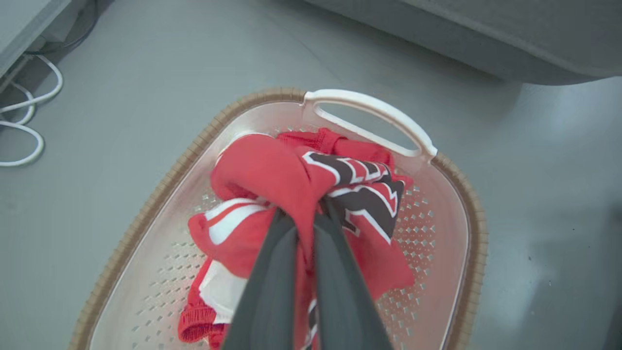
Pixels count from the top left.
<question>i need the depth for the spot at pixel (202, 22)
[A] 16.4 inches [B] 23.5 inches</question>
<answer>A</answer>
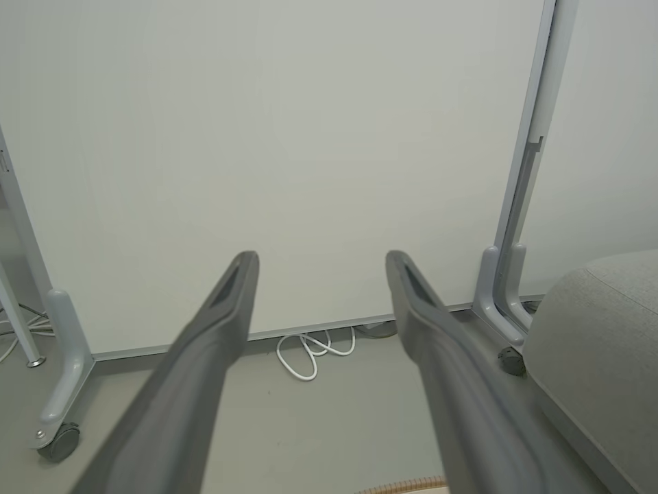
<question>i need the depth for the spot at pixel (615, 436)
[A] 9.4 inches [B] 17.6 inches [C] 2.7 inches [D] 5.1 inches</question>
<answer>B</answer>
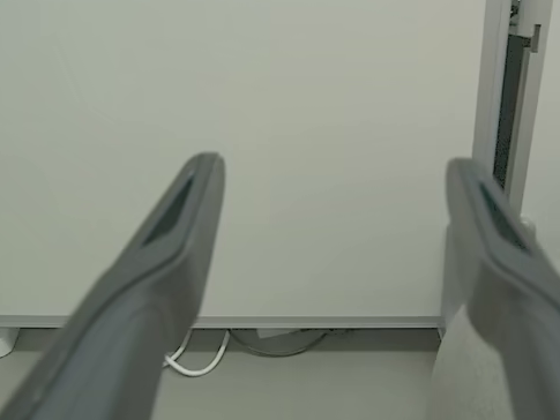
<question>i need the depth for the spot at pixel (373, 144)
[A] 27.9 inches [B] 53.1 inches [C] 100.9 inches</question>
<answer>A</answer>
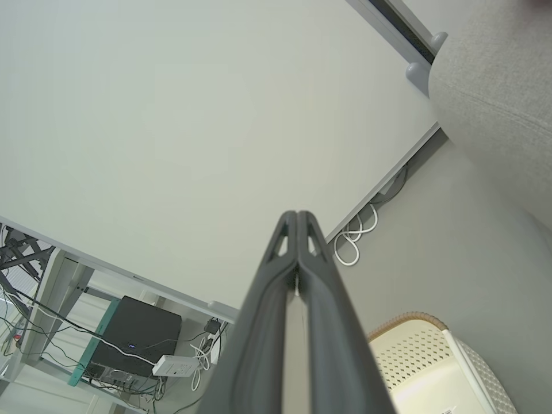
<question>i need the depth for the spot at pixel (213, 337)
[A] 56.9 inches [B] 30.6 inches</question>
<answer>A</answer>
